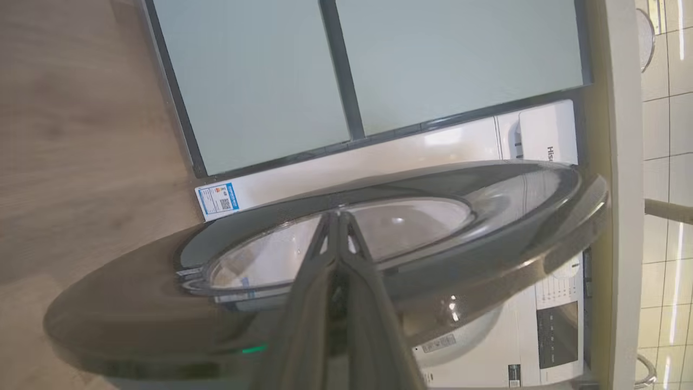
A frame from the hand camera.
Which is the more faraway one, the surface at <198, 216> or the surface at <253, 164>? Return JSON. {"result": "surface at <198, 216>"}
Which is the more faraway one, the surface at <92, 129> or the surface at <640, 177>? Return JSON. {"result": "surface at <92, 129>"}
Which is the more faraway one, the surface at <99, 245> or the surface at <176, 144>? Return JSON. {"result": "surface at <176, 144>"}
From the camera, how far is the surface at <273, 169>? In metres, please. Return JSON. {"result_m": 0.596}
